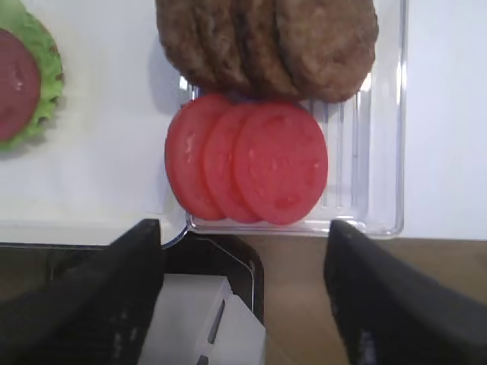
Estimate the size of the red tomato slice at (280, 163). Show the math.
Real span ≈ 7.9 cm
Edges: (280, 103), (280, 224)
Span in the image = 224 - 103 = 121 px
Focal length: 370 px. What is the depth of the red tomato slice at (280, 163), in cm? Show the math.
Distance = focal length × real span / span in the image = 370 × 7.9 / 121 = 24.2 cm
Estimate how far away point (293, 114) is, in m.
0.252
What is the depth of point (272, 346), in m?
0.983
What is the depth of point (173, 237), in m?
0.255
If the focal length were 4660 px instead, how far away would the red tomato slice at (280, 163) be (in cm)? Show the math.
Distance = focal length × real span / span in the image = 4660 × 7.9 / 121 = 304.2 cm
